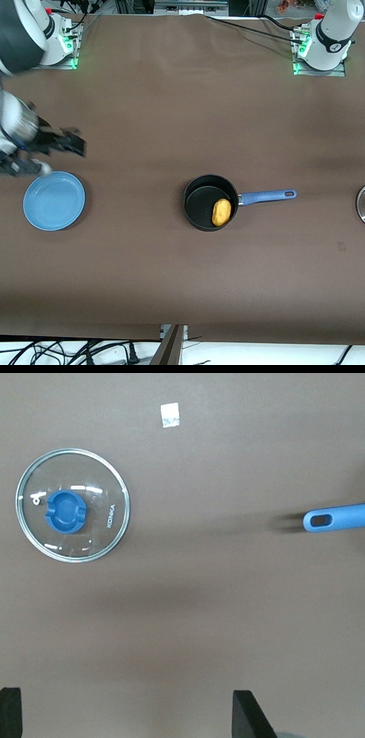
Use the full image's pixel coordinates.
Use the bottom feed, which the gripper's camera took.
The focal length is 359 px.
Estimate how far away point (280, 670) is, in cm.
61.3
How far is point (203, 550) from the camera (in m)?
0.561
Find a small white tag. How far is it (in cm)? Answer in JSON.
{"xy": [170, 415], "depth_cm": 51.2}
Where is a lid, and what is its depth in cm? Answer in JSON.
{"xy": [66, 512], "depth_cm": 49.3}
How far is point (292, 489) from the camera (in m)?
0.537
